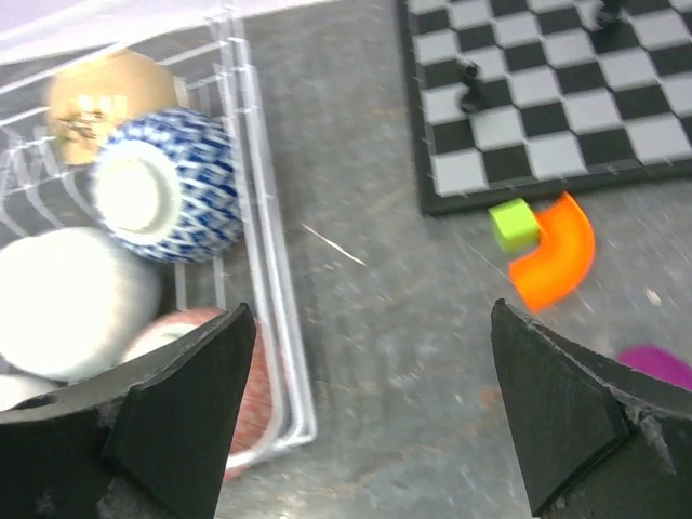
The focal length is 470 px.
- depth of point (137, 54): 373 millimetres
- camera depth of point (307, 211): 397 millimetres
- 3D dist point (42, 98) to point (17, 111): 33 millimetres
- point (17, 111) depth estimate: 577 millimetres
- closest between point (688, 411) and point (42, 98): point (688, 411)
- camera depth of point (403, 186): 383 millimetres
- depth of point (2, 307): 321 millimetres
